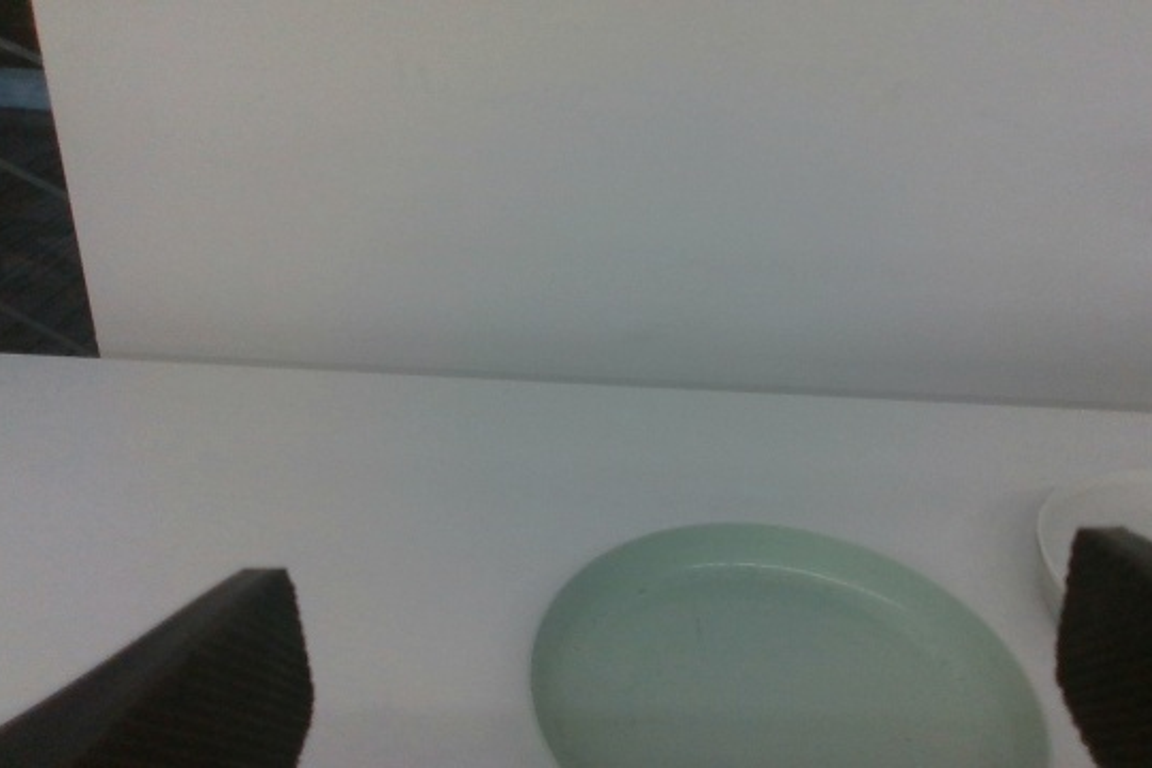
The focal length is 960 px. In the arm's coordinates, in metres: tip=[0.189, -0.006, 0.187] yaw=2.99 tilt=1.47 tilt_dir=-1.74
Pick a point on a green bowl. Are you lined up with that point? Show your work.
Green bowl: pixel (788, 653)
Spot straight below the gripper: below the picture
Gap right in the picture ≈ 0.075 m
Gap up in the picture ≈ 0.197 m
Picture right, in the arm's axes = (cos(yaw), sin(yaw)) = (cos(2.99), sin(2.99)) = (-0.989, 0.151)
Picture up, in the arm's axes = (-sin(yaw), cos(yaw)) = (-0.151, -0.989)
Move = gap right × picture right + gap up × picture up = 0.075 × (-0.989, 0.151) + 0.197 × (-0.151, -0.989) = (-0.104, -0.184) m
Goal = tip + move = (0.189, -0.006) + (-0.104, -0.184) = (0.085, -0.190) m
Length of the move = √((-0.104)² + (-0.184)²) = 0.211 m
Lined up (within 0.02 m)? 0.211 ≥ 0.02, so no
